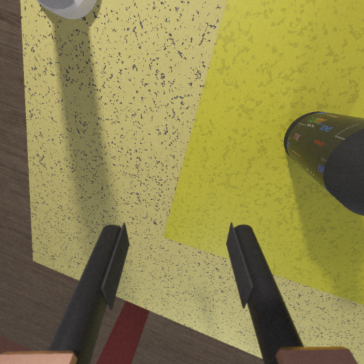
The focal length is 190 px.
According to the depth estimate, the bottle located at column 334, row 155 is 140mm from the camera.
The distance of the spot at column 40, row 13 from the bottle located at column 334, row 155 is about 373mm.
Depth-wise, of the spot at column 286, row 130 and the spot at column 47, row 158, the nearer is the spot at column 286, row 130.
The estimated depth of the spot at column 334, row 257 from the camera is 307mm.
